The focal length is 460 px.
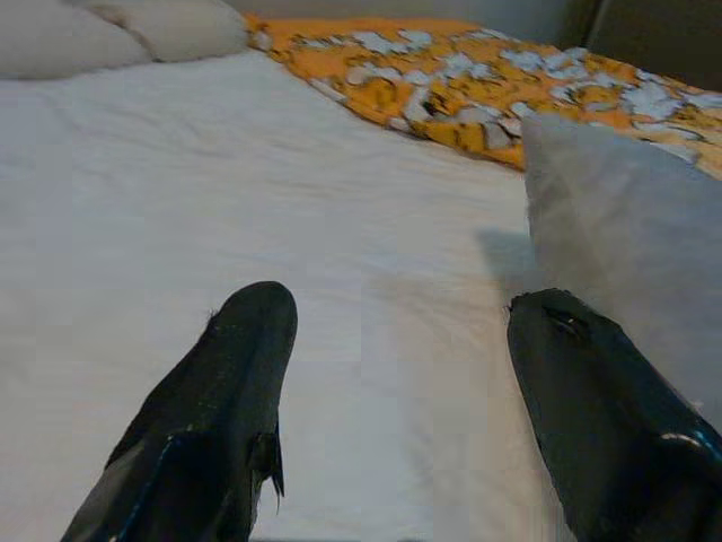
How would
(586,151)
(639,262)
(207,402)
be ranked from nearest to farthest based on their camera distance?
(207,402)
(639,262)
(586,151)

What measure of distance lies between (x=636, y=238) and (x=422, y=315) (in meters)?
0.19

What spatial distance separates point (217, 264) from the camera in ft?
1.52

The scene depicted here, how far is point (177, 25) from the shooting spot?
0.91m

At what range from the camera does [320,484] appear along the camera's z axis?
30.0 centimetres

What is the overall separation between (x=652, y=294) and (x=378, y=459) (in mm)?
206

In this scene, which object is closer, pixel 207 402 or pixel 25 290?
pixel 207 402

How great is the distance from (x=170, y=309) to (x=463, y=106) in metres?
0.54

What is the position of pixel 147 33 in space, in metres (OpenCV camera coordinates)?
(-0.415, -0.463, 0.886)

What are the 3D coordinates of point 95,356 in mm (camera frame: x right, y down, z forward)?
(-206, 63, 355)

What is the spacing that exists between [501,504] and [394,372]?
124mm

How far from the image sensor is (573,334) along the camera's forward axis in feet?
0.26

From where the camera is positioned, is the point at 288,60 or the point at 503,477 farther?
the point at 288,60

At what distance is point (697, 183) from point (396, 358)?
25.7 cm

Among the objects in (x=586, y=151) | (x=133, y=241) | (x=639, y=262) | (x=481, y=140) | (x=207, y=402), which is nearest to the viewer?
(x=207, y=402)

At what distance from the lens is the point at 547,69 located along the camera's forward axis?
112.7cm

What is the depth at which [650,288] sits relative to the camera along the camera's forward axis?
0.927 ft

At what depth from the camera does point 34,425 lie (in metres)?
0.30

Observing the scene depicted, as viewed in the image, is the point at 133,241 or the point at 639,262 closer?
the point at 639,262

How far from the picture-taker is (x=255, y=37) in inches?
40.97

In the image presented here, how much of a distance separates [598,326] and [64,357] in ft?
1.26

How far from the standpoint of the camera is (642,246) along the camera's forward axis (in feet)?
0.98

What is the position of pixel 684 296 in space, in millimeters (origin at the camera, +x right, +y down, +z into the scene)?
(188, 13, 269)
